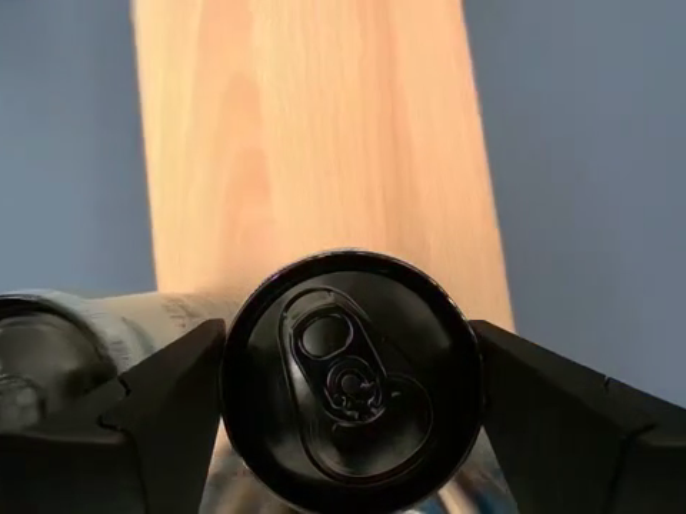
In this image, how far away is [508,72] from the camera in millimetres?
319

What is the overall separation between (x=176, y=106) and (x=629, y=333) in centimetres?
31.2

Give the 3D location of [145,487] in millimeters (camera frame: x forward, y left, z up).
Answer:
(60, 27, -31)

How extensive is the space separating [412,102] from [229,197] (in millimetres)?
120

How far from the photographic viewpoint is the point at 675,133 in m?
0.320

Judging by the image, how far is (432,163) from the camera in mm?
271

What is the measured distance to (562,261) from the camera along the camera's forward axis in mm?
307

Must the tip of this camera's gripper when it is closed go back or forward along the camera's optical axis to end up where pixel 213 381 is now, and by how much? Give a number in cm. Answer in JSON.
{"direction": "back", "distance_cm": 2.1}

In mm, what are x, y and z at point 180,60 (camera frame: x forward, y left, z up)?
(269, 97, 117)

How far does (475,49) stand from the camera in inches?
12.56

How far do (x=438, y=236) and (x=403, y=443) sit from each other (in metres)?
0.181

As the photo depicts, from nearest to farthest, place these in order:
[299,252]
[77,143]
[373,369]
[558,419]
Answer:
[558,419] < [373,369] < [299,252] < [77,143]

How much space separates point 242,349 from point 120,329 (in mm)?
34

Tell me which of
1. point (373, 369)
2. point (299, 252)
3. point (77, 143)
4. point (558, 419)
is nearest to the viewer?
point (558, 419)

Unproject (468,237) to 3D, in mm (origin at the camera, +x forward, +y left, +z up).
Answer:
(267, -70, 11)

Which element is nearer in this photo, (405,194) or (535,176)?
(405,194)

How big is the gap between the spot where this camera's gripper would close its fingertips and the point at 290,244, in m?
0.156

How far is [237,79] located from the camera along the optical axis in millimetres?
270

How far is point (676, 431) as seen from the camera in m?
0.061

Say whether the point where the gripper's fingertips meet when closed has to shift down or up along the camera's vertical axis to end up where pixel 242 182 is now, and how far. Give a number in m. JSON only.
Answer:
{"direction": "up", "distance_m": 0.063}

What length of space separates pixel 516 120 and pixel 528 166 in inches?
1.24

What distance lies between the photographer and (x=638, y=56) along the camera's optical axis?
0.324 meters

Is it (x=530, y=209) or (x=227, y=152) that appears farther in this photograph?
(x=530, y=209)

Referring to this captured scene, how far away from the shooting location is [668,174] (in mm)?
317

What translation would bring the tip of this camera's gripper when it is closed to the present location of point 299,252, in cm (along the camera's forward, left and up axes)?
(15.1, 2.6, 2.3)

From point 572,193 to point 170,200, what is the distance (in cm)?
25.3

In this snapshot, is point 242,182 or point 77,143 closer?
point 242,182
